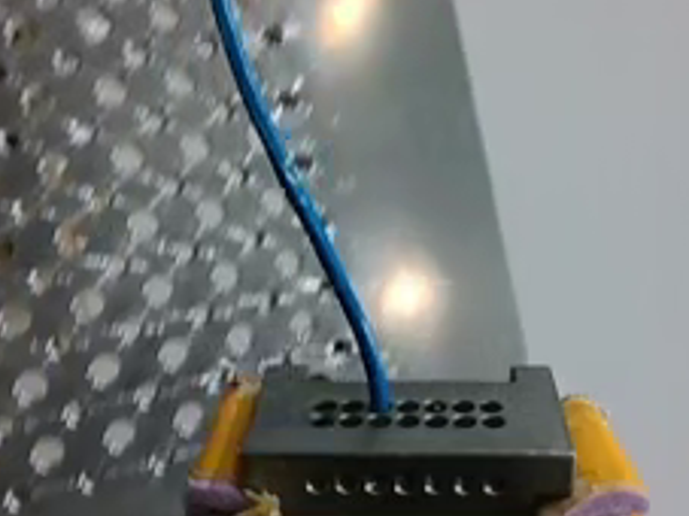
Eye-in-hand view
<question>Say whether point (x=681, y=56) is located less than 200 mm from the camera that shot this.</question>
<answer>No.</answer>
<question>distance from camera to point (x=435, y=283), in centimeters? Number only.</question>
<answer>29.2</answer>
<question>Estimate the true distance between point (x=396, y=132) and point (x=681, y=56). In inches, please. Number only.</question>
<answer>4.7</answer>
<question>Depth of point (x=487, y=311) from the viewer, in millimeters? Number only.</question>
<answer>292</answer>
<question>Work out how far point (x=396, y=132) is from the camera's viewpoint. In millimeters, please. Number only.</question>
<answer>293</answer>
